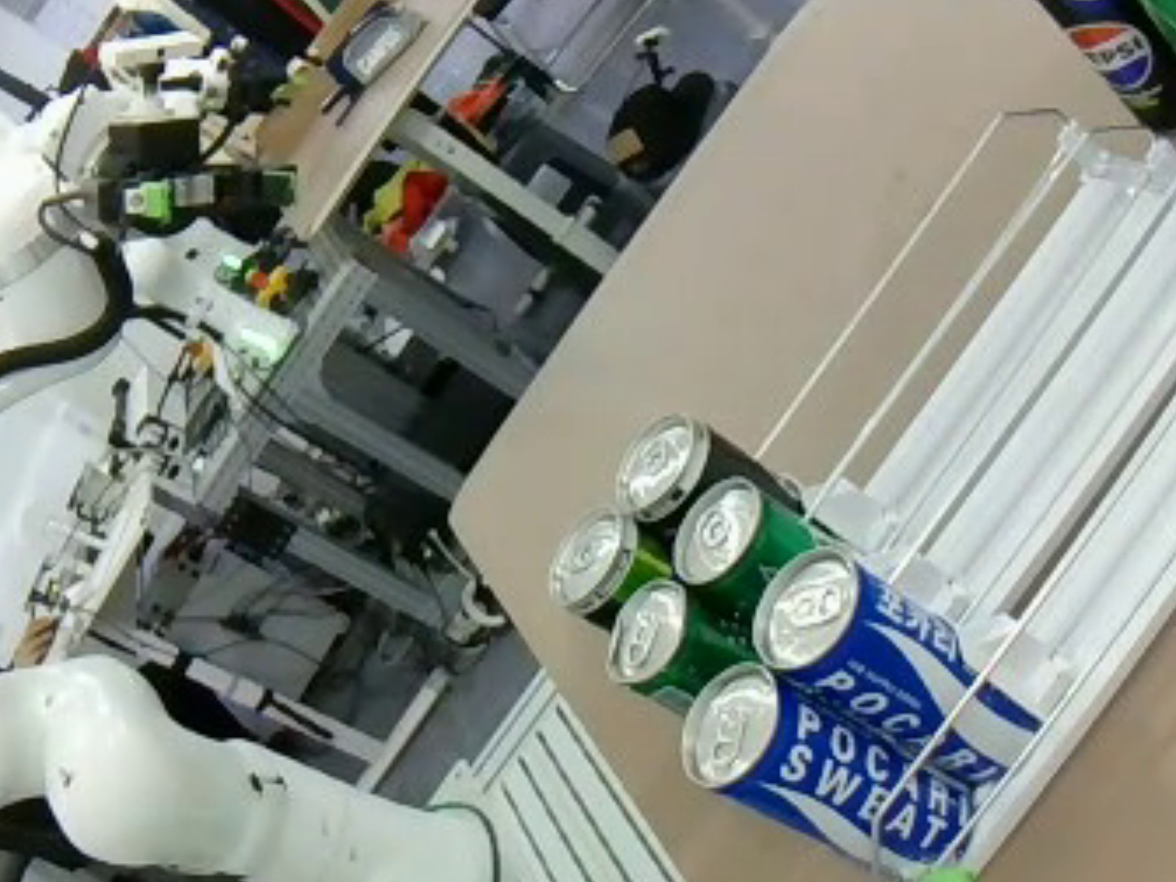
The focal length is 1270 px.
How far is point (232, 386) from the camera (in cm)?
253.8
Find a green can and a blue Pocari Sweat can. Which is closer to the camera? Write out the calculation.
Green can: pixel (743, 537), depth ≈ 53.9 cm
Blue Pocari Sweat can: pixel (845, 638), depth ≈ 46.8 cm
Comparison: 46.8 < 53.9
Closer to the camera: blue Pocari Sweat can
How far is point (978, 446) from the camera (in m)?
0.647
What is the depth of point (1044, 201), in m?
0.702
